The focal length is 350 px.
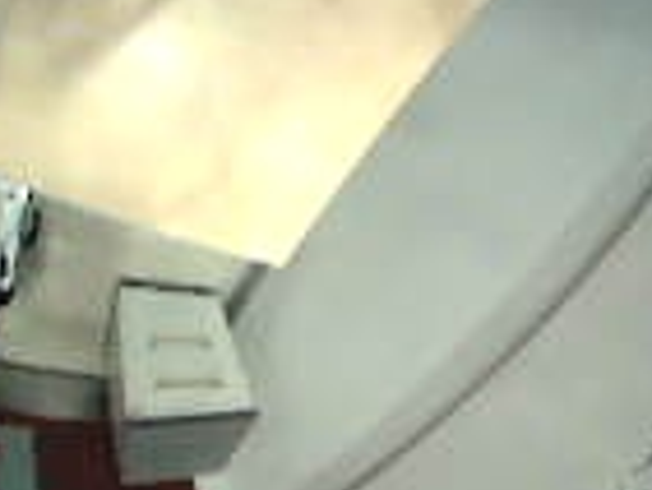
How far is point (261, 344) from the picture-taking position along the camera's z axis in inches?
49.09

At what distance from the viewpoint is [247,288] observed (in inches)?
54.59

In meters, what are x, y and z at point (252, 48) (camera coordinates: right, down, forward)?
(-0.063, -0.156, 0.255)

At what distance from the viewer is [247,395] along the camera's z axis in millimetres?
1075

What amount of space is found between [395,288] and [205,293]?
88.8cm

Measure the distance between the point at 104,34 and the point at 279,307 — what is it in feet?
3.503

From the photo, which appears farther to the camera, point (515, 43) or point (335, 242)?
point (335, 242)

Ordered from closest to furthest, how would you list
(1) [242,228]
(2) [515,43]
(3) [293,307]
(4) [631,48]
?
(1) [242,228] → (4) [631,48] → (2) [515,43] → (3) [293,307]

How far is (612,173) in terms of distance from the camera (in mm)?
534

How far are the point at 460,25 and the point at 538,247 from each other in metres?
0.500

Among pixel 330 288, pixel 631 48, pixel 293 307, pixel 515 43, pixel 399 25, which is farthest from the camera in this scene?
pixel 293 307

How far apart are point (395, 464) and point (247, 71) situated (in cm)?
85.6

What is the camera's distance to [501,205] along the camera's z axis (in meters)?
0.703

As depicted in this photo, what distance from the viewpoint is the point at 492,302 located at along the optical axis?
26.66 inches

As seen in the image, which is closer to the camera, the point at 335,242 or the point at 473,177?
the point at 473,177

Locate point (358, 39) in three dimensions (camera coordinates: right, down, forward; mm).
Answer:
(25, -185, 281)

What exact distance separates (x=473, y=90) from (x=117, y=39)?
0.847 m

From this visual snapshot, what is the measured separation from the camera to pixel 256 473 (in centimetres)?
113.6

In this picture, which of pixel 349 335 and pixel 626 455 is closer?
pixel 626 455

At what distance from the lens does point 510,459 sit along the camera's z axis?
1.829 ft

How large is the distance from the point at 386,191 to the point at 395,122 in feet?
0.738

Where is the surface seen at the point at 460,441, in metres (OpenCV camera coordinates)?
(0.275, 0.426, 0.645)

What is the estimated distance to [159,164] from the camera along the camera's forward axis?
0.283 m
